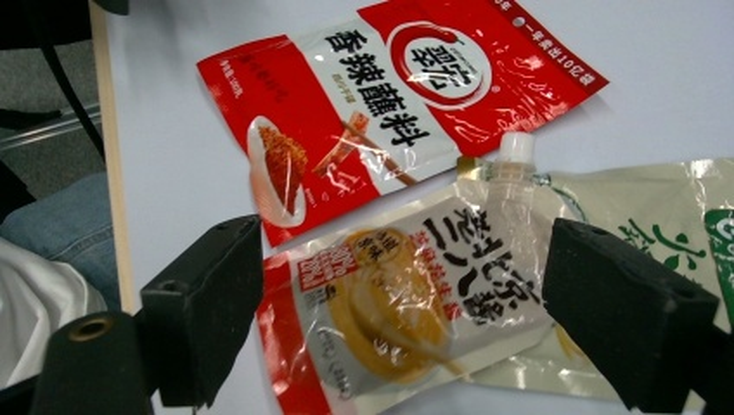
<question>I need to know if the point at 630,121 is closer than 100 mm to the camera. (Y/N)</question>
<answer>N</answer>
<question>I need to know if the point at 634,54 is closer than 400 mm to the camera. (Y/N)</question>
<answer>Y</answer>
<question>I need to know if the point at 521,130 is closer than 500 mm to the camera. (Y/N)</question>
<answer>Y</answer>
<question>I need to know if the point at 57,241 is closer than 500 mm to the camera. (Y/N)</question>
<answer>Y</answer>
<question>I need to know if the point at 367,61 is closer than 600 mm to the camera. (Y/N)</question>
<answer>Y</answer>
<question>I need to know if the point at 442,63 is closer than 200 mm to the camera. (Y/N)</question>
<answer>N</answer>
